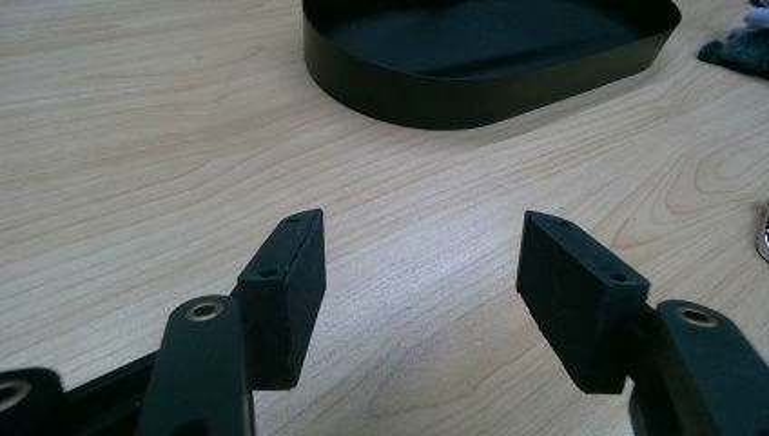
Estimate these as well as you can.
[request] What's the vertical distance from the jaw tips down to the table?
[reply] 4.0 centimetres
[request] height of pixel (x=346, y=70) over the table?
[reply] 2.1 centimetres
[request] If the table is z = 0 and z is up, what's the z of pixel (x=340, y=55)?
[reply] 2.7 centimetres
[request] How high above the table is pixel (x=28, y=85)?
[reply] 0.0 centimetres
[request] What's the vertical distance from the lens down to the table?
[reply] 13.1 centimetres
